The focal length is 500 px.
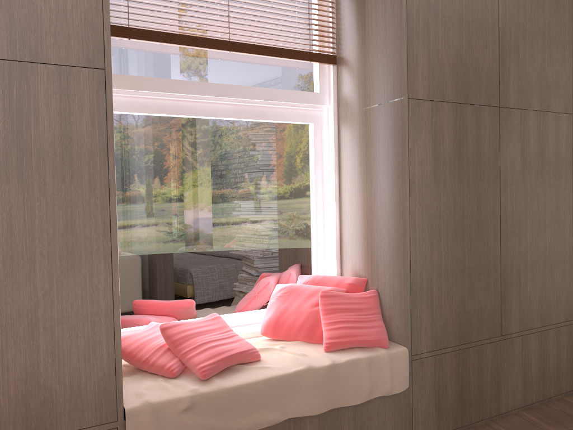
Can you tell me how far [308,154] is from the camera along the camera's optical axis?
10.1 ft

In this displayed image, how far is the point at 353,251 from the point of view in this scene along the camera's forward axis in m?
2.93

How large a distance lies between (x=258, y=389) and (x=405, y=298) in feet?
2.95

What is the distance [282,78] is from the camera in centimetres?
291

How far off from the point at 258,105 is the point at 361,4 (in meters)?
0.80

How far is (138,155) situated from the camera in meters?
2.59

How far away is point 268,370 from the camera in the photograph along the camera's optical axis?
7.34 ft

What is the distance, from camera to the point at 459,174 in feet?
8.82

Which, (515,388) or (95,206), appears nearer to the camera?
(95,206)

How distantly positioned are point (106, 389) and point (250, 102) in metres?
1.68

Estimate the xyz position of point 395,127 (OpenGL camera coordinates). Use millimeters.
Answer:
(565, 450, -2564)

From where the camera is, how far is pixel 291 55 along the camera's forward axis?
2.84 metres

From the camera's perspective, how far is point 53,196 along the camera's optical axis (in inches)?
69.2

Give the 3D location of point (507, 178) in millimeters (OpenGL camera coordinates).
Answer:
(1277, 209, -2870)

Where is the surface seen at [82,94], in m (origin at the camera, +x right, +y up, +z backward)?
(-0.74, 0.43, -1.80)

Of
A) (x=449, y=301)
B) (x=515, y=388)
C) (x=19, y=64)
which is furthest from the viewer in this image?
(x=515, y=388)

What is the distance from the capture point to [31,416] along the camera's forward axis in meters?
1.74

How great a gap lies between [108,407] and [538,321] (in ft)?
8.19

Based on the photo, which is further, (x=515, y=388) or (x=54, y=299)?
(x=515, y=388)

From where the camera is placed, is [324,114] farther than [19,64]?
Yes

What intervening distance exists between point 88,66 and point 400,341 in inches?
76.6

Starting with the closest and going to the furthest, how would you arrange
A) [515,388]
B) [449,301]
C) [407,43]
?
1. [407,43]
2. [449,301]
3. [515,388]

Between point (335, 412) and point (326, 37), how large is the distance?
6.97ft
